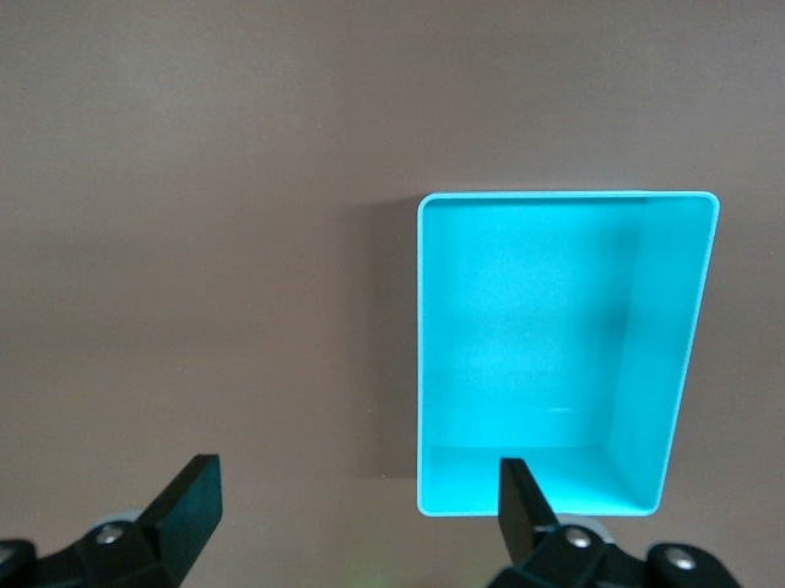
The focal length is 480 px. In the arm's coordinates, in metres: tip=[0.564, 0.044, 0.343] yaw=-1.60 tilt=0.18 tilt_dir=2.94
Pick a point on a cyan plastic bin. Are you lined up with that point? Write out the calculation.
Cyan plastic bin: at (559, 297)
Spot straight below the gripper: (391, 257)
Error right in the picture ≈ 0.179 m
Error up in the picture ≈ -0.045 m
Picture right, in the arm's axes = (cos(yaw), sin(yaw)) = (cos(-1.60), sin(-1.60)) = (-0.029, -1.000)
Picture up, in the arm's axes = (-sin(yaw), cos(yaw)) = (1.000, -0.029)
Move = error right × picture right + error up × picture up = 0.179 × (-0.029, -1.000) + (-0.045) × (1.000, -0.029) = (-0.050, -0.178) m
Target = tip + move = (0.564, 0.044) + (-0.050, -0.178) = (0.514, -0.134) m
Distance to move = √((-0.050)² + (-0.178)²) = 0.185 m
Lined up (within 0.02 m)? 0.185 ≥ 0.02, so no
